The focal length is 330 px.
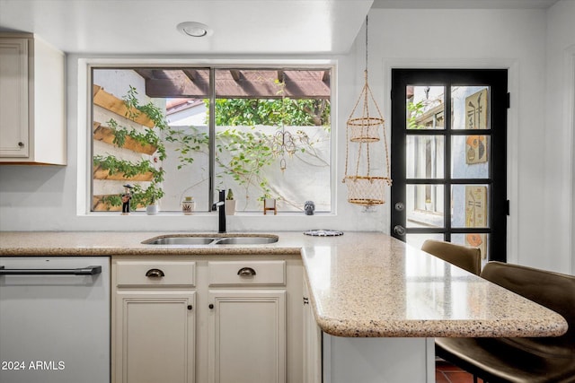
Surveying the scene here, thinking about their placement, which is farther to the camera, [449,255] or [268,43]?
[268,43]

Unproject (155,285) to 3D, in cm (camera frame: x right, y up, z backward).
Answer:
(-74, -53, -186)

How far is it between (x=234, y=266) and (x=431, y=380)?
1176mm

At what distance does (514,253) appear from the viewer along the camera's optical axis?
247 cm

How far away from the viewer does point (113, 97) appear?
9.04ft

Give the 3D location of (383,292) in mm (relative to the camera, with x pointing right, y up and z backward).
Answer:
(294, -312, -1021)

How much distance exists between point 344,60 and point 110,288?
86.1 inches

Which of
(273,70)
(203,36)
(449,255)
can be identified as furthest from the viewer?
(273,70)

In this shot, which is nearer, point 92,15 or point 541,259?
point 92,15

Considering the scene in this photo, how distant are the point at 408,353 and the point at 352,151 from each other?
5.81 feet

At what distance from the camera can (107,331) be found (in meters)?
1.85

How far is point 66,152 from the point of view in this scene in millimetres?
2502

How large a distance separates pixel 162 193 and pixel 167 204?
4.3 inches

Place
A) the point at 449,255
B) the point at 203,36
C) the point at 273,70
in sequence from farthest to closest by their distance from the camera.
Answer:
the point at 273,70 > the point at 203,36 > the point at 449,255

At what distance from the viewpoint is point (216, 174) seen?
2705mm

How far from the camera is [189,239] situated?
240 centimetres

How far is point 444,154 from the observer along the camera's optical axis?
2492 mm

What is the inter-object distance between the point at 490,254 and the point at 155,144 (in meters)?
2.76

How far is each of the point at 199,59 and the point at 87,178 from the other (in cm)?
129

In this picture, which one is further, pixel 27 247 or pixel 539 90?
pixel 539 90

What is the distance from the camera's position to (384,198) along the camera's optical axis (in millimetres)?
2514

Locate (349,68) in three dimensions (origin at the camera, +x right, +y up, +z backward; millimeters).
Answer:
(470, 927, -2500)

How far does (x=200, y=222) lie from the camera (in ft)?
8.25
